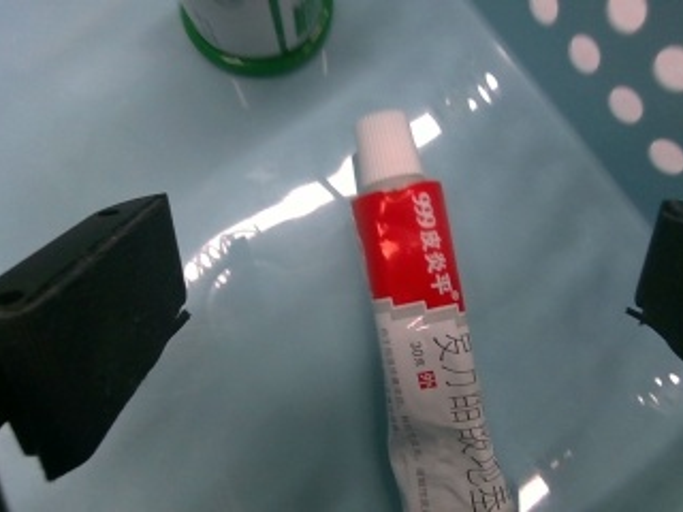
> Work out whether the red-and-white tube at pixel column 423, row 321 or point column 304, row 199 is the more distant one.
Point column 304, row 199.
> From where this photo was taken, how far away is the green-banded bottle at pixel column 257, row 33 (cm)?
10.9 cm.
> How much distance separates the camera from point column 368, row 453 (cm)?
11.4 cm.
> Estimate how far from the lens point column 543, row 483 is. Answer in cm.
11.1 cm.
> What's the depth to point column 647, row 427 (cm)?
11.1 cm.
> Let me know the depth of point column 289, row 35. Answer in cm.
11.2 cm.
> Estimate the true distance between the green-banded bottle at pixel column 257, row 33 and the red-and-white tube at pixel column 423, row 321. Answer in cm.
7.6 cm.
